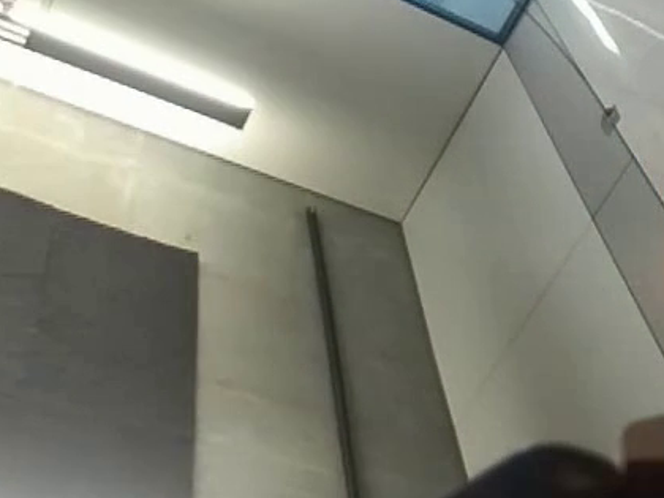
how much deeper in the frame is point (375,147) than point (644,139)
by 4.6 ft
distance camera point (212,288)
I'd estimate 15.5 ft.
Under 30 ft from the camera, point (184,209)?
yes
